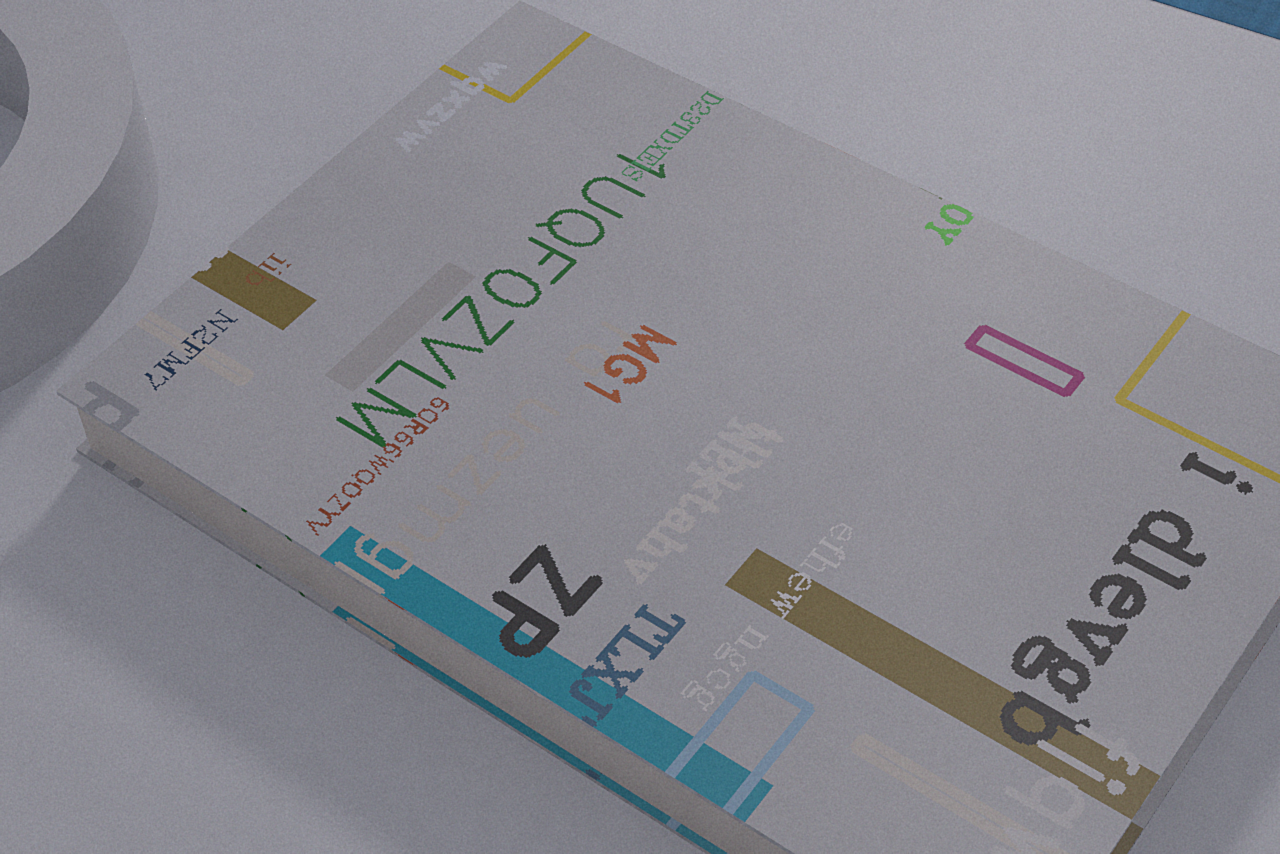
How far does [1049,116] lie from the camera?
413 millimetres

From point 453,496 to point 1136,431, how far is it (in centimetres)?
10.9

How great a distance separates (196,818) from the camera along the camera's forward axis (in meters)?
0.317

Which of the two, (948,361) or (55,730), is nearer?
(55,730)

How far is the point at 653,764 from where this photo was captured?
30.3cm

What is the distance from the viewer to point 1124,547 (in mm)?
327

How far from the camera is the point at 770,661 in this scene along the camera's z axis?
314 millimetres

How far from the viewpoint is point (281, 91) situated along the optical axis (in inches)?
16.59

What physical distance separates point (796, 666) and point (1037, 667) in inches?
1.39

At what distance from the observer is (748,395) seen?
348 millimetres

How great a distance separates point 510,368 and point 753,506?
0.049 metres

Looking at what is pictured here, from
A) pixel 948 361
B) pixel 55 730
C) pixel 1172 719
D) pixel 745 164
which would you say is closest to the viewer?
pixel 1172 719

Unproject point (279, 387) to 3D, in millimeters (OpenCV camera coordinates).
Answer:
(-59, -6, 350)

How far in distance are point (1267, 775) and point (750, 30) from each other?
7.37 inches

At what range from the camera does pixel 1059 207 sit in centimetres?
39.7

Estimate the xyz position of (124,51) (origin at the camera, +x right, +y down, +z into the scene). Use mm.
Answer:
(-95, -69, 393)

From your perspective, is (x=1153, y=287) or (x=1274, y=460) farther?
(x=1153, y=287)

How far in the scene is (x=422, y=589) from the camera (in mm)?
324

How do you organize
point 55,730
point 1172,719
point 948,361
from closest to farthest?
point 1172,719 < point 55,730 < point 948,361

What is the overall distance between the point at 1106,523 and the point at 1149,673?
28 millimetres

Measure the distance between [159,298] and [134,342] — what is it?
3.0 centimetres

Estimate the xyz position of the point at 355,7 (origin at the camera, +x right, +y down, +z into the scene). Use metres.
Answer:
(-0.058, -0.086, 0.438)

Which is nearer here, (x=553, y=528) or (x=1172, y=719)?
(x=1172, y=719)
